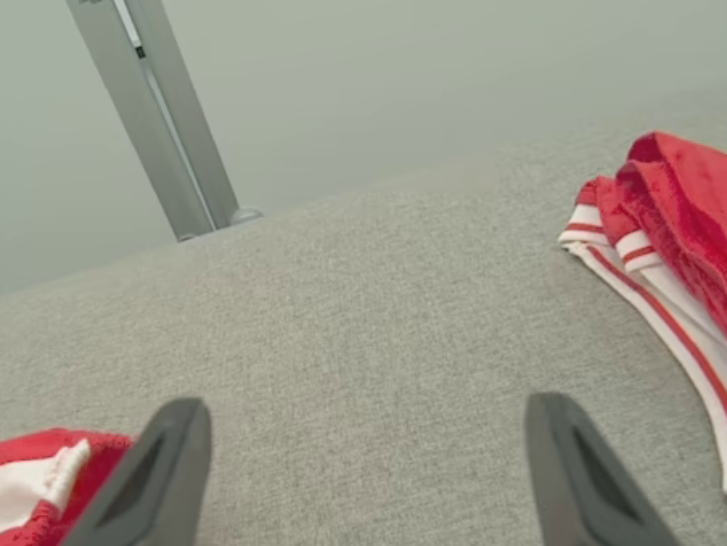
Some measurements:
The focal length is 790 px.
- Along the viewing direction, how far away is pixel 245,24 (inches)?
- Roughly 29 inches.
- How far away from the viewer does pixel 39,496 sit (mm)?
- Roughly 235 millimeters.
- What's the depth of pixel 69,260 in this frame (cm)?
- Roughly 81 centimeters.
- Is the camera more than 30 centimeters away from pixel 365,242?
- Yes.
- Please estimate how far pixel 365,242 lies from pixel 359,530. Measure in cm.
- Roughly 19 centimeters.
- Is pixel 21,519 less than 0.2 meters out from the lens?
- No.
